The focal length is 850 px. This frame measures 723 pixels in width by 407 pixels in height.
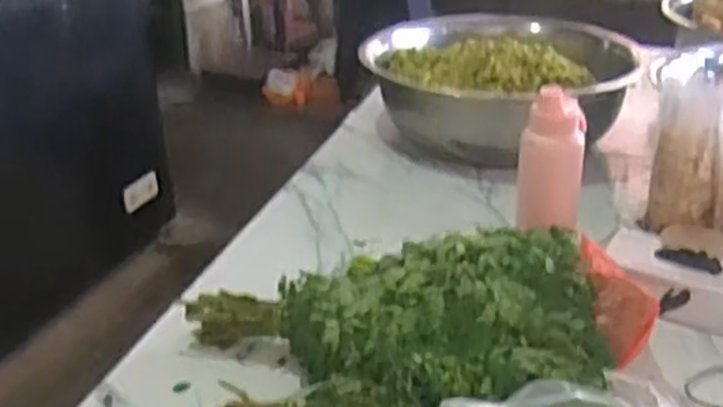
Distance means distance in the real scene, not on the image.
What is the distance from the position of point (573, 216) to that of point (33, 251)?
5.498ft

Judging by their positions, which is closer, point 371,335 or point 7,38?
point 371,335

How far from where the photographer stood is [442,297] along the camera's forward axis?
966 millimetres

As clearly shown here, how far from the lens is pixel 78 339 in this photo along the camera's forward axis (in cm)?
245.5

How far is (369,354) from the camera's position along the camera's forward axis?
0.948m

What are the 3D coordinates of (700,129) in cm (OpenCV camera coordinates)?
(48.7, -10.9, 118.6)

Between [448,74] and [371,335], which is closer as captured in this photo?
[371,335]

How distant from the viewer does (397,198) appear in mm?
1488

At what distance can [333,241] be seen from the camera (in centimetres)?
134.3

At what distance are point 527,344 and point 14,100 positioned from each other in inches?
67.59

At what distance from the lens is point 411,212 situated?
142.4 cm

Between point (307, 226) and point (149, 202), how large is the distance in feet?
4.933

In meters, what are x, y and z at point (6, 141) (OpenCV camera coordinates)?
(-0.858, -0.146, 2.214)

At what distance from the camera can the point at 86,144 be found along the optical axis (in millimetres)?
2486

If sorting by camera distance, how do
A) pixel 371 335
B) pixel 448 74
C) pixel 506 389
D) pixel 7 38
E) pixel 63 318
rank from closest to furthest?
1. pixel 506 389
2. pixel 371 335
3. pixel 448 74
4. pixel 7 38
5. pixel 63 318

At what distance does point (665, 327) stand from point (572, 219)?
0.657 feet

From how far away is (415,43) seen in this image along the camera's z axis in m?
1.795

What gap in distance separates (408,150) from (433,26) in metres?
0.325

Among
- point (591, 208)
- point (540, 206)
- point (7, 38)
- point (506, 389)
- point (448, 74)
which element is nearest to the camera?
point (506, 389)

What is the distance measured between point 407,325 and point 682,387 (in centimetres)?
34.5

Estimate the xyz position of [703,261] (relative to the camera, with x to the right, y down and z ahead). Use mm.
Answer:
(462, 77, 1104)

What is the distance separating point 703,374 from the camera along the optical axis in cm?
98.1

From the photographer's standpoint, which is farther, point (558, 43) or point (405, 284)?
point (558, 43)
